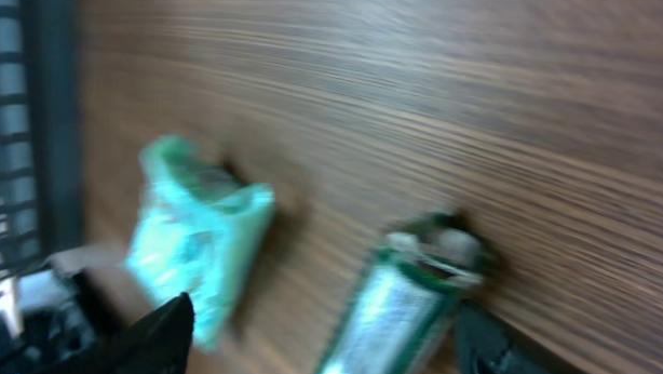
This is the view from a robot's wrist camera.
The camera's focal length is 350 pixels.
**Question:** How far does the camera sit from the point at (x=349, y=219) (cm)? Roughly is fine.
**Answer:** 15

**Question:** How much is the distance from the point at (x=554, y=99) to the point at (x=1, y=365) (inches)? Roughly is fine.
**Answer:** 18

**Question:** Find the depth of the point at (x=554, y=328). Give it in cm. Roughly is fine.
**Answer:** 11

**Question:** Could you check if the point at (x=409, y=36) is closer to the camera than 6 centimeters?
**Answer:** No

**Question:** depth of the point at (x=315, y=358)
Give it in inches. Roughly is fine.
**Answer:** 7

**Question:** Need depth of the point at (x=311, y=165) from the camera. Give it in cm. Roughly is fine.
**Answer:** 16

